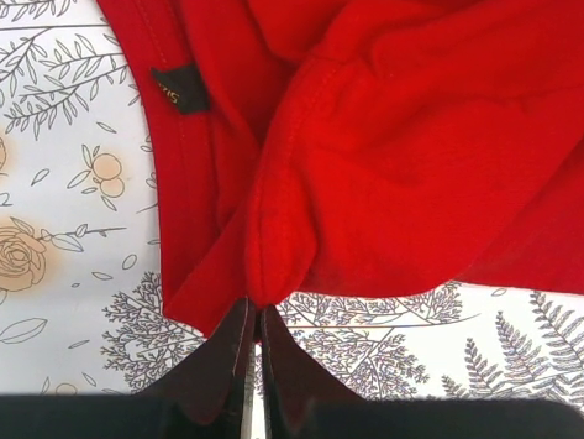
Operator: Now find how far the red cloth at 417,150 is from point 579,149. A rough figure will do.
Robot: 7 centimetres
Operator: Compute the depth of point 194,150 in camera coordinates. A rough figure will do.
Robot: Around 17 centimetres.
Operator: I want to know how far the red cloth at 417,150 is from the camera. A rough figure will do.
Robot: About 17 centimetres.
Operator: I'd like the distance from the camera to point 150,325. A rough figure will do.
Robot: Close to 19 centimetres.
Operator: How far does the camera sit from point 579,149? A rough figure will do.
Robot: 19 centimetres, roughly.
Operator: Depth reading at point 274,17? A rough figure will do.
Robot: About 16 centimetres from the camera.
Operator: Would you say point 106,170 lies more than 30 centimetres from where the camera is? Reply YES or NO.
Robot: NO
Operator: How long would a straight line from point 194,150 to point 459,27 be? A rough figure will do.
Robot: 10 centimetres
